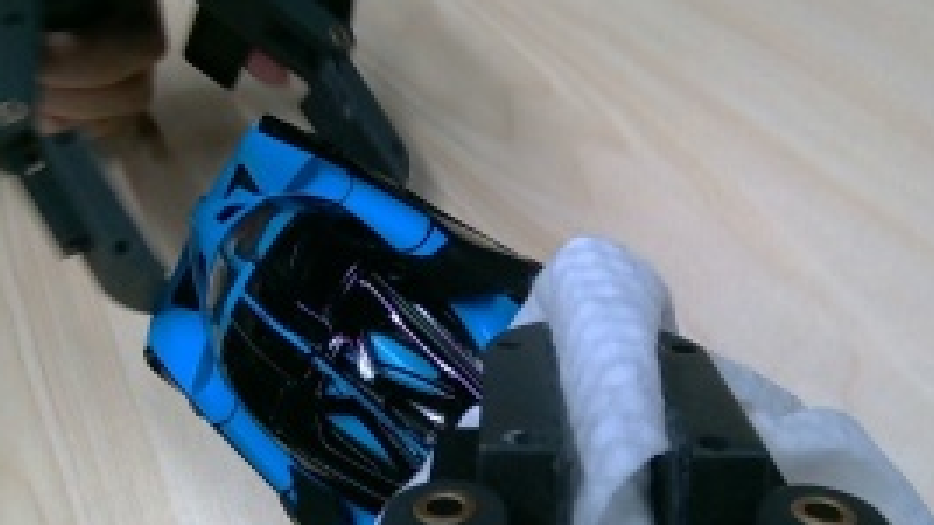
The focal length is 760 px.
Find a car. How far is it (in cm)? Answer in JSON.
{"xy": [341, 299], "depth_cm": 15.7}
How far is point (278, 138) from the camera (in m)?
0.168
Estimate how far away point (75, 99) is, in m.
0.224
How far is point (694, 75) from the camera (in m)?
0.234
